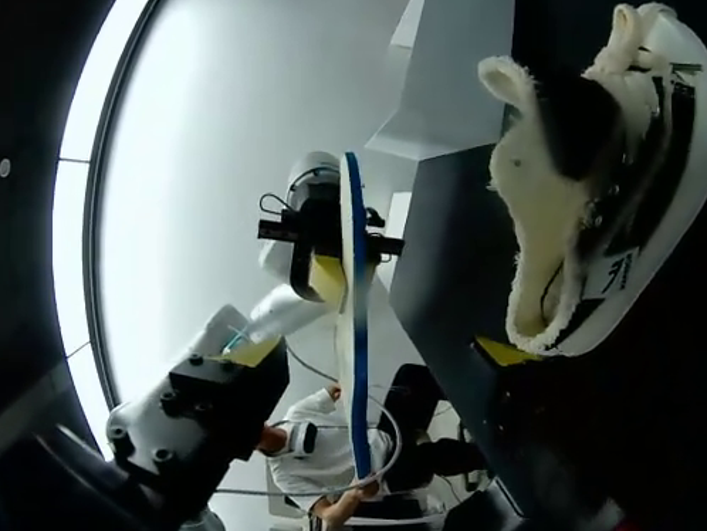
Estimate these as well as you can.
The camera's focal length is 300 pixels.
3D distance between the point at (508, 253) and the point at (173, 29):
2.05 metres
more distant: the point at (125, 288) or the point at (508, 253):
The point at (125, 288)
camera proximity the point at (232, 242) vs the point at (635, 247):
The point at (635, 247)
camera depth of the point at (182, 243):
1.42 metres
